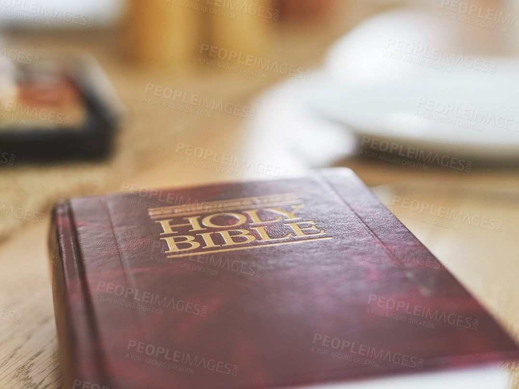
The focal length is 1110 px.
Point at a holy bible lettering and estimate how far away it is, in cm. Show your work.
Pixel: (236, 225)
Edge pixels: (160, 228), (323, 228)
Apparent size = 323 - 160 = 163 px
Real size ≈ 7.9 cm
Depth = focal length × real size / apparent size = 1110 × 7.9 / 163 = 53.8 cm
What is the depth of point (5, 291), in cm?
61.5
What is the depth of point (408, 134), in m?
0.73
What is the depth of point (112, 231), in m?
0.54
